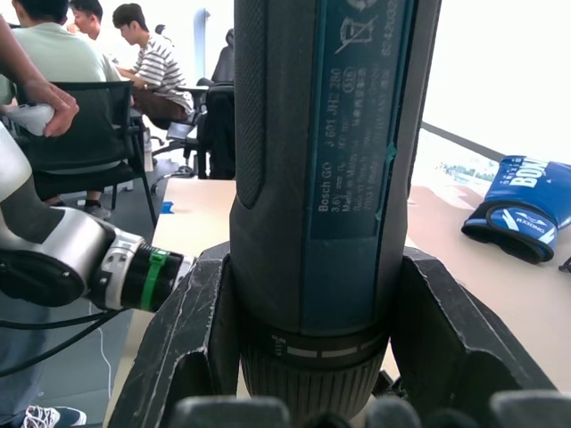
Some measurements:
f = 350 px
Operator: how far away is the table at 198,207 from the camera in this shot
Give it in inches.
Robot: approximately 22.5 inches
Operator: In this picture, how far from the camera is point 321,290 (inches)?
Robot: approximately 2.6 inches
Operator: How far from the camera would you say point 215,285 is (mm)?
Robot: approximately 66 millimeters
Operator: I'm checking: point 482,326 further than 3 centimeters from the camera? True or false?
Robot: true
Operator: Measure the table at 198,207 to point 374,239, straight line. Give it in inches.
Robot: approximately 21.0 inches
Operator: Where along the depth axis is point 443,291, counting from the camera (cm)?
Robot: approximately 6.5 centimeters
